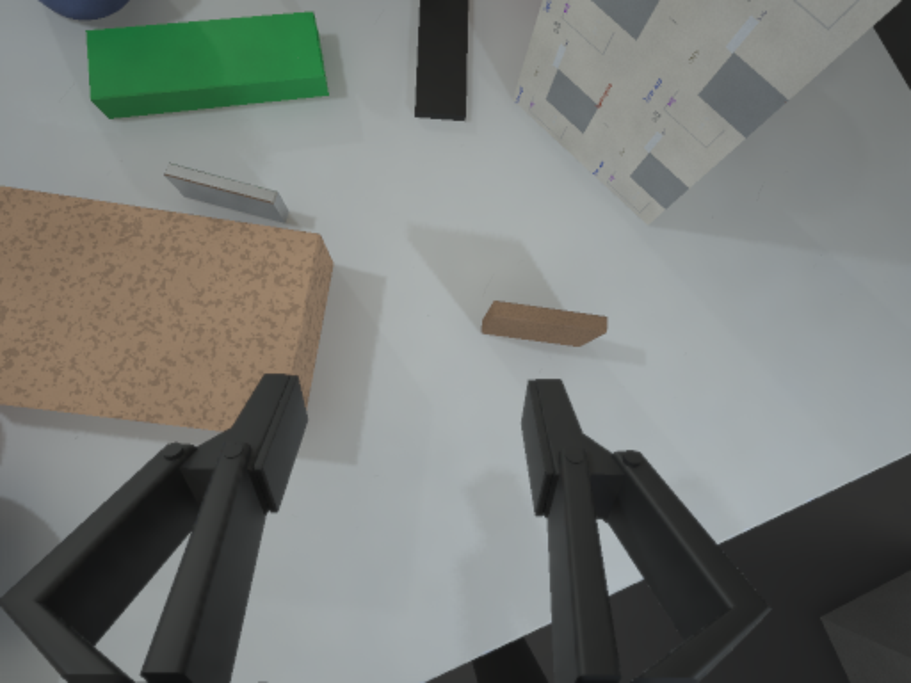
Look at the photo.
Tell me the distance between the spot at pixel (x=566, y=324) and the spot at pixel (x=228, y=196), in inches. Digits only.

7.4

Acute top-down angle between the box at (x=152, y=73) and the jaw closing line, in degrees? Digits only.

12

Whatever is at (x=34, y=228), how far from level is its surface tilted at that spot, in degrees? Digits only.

0

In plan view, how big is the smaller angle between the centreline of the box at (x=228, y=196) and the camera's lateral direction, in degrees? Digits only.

14

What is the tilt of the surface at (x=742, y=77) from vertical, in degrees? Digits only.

0

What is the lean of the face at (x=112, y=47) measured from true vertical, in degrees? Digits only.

90

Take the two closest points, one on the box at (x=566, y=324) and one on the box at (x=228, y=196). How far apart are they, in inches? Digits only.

4.9

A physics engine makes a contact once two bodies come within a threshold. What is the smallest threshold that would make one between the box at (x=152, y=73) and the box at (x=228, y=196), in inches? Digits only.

1.9

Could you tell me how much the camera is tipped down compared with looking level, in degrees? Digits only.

78

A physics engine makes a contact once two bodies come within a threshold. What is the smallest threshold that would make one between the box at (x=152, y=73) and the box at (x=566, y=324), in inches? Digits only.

6.5

